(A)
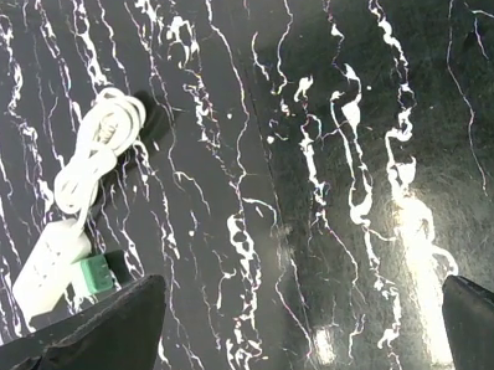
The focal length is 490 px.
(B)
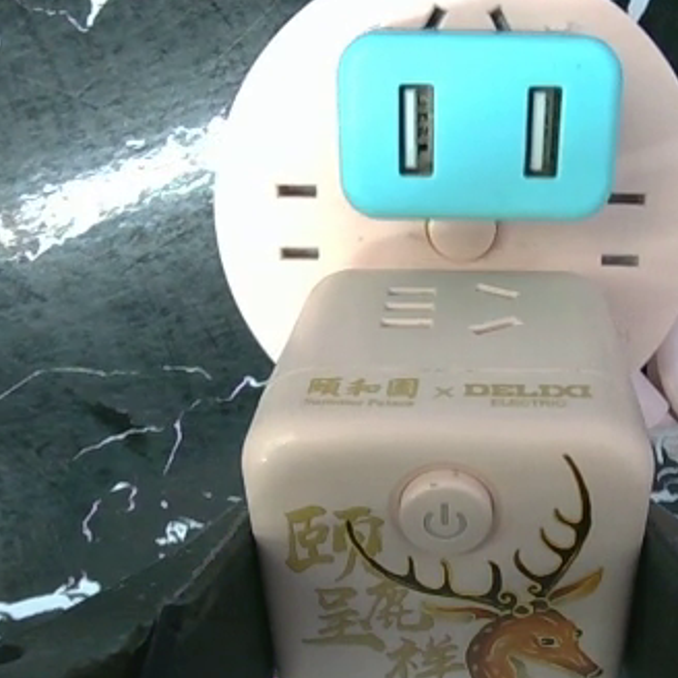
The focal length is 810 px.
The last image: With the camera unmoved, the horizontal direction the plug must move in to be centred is left.
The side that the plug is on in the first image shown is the left.
